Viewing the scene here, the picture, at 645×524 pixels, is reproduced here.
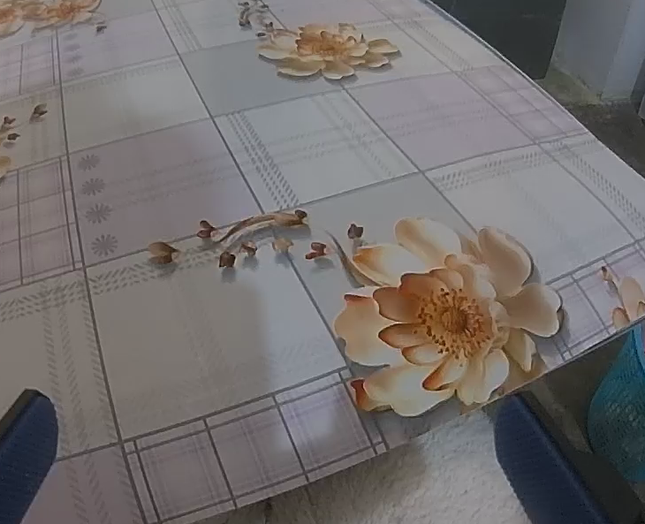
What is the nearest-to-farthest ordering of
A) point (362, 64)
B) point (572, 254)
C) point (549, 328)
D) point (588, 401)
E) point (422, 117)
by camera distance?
1. point (549, 328)
2. point (572, 254)
3. point (422, 117)
4. point (362, 64)
5. point (588, 401)

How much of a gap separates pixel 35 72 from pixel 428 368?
1.226 ft

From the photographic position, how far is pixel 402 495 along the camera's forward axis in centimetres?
19.9

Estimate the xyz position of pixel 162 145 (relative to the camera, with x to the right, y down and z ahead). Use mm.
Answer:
(-98, -72, 319)

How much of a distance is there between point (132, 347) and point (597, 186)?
0.951 ft

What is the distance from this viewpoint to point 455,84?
1.270ft

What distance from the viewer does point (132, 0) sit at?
469 mm

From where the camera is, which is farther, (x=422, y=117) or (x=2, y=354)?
(x=422, y=117)

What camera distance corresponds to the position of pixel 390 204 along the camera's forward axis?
29.3cm

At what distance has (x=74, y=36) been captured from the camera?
16.52 inches

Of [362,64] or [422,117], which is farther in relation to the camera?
[362,64]

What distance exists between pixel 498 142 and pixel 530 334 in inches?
5.91

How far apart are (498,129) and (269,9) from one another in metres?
0.244

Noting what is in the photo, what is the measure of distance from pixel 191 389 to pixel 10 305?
10.4 cm

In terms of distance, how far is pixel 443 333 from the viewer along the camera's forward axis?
0.239m

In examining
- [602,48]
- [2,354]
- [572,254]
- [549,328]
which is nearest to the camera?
[2,354]

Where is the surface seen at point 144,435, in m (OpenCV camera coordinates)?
(-0.069, 0.069, 0.198)

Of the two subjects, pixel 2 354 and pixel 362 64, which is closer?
pixel 2 354

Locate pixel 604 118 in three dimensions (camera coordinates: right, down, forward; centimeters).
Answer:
(72.4, -35.4, 121.4)

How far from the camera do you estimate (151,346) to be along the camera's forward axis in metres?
0.225

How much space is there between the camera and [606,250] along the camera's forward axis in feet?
0.917

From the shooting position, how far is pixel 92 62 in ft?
1.269

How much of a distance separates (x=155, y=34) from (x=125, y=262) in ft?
0.843
